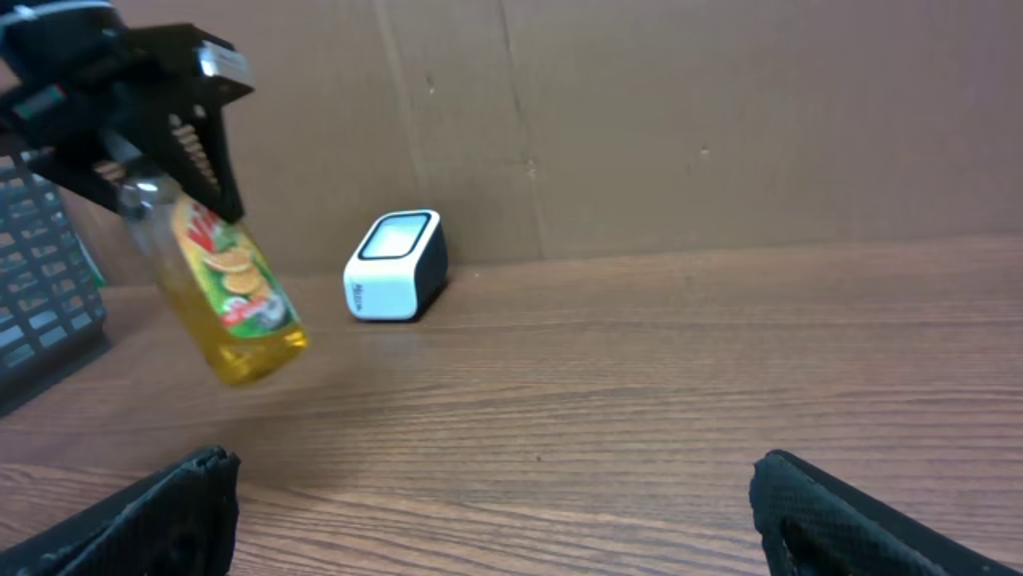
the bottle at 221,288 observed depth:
28.7 centimeters.
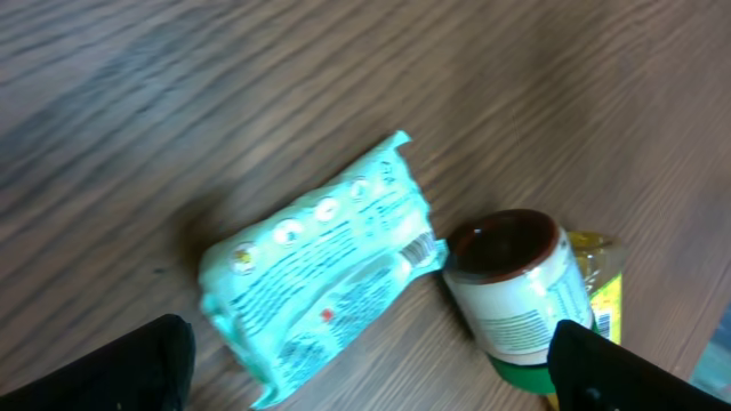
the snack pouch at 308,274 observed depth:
16.2 centimeters.
